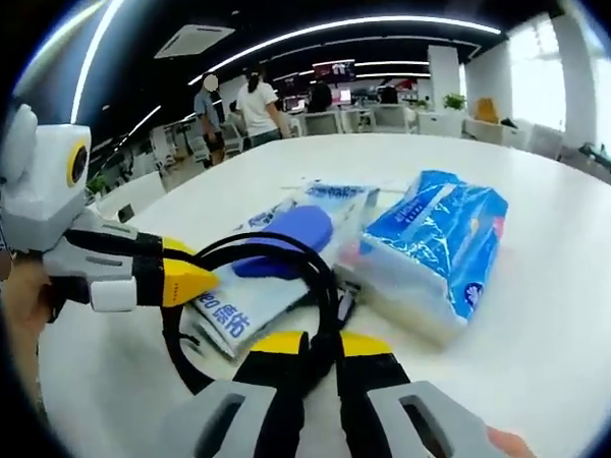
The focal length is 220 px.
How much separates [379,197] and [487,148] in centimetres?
63.5

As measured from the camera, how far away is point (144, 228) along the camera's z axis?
381mm

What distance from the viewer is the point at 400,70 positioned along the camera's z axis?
11.734 feet

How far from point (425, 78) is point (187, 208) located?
536.4cm

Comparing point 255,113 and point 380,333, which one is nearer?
point 380,333

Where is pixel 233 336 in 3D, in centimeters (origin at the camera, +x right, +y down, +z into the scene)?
(-4.9, 7.0, 12.5)

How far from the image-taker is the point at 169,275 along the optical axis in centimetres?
12.7

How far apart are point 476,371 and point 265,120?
2.291 metres

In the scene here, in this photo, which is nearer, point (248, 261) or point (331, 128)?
point (248, 261)

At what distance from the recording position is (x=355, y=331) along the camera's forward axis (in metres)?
0.130

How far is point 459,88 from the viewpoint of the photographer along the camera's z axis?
3012mm

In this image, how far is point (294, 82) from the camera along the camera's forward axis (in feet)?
9.590

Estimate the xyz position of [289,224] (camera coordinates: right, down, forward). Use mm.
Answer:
(-16, -5, 218)

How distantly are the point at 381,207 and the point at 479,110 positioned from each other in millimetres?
3073

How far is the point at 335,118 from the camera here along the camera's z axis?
2.143 metres

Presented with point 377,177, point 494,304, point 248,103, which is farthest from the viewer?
point 248,103

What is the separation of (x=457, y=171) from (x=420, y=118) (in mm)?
2447

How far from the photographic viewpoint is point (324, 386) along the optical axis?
10.1 cm

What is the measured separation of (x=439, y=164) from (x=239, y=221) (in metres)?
0.407

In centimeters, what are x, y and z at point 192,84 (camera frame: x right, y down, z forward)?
(-266.0, -334.1, 365.6)

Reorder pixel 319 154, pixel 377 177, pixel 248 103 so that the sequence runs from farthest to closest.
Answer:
1. pixel 248 103
2. pixel 319 154
3. pixel 377 177

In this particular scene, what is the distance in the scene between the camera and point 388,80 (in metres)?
3.849

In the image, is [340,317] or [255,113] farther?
[255,113]
